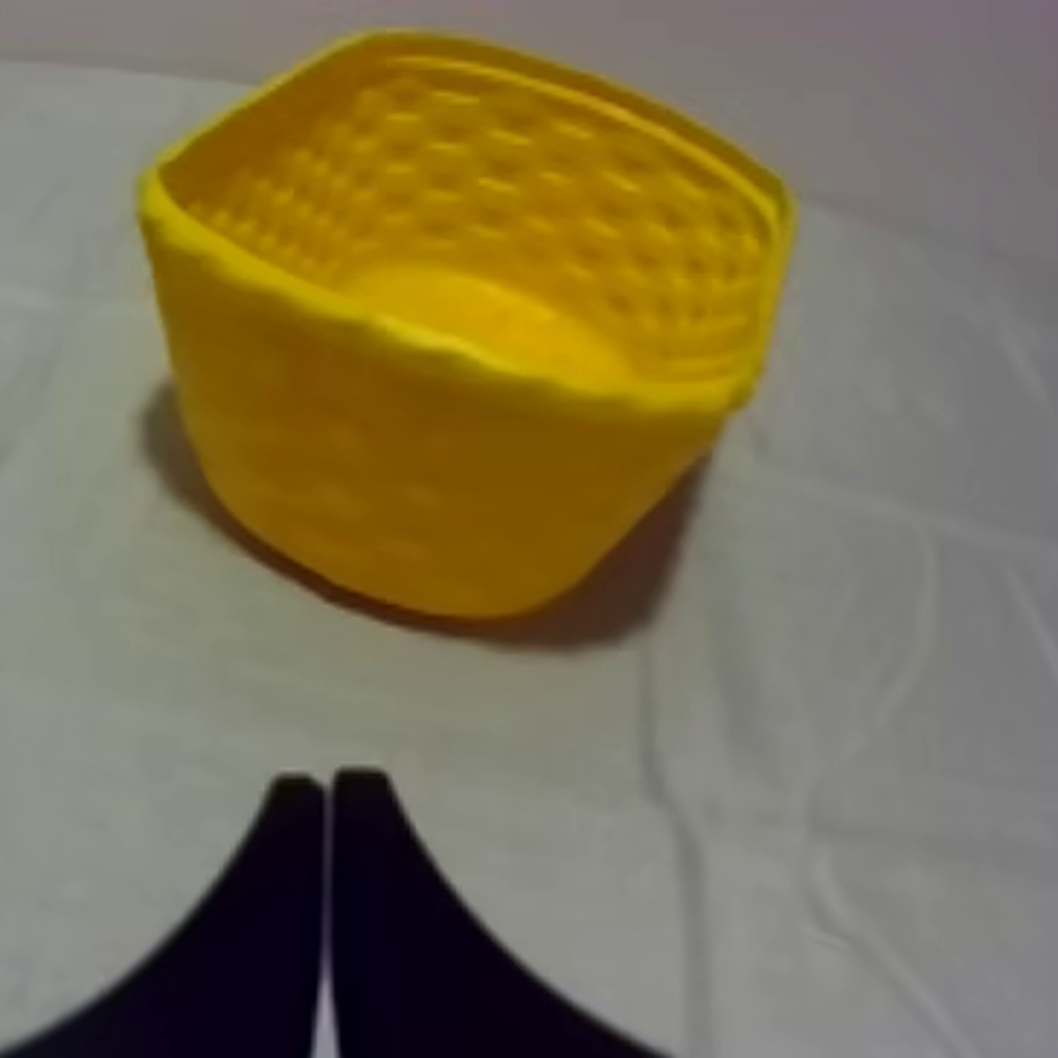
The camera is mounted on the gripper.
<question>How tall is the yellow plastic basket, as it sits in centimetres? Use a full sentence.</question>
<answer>The yellow plastic basket rises 10.9 centimetres from the work surface.</answer>
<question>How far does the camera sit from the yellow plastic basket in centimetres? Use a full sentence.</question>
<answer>The camera's distance to the yellow plastic basket comes out to 45.8 centimetres.</answer>
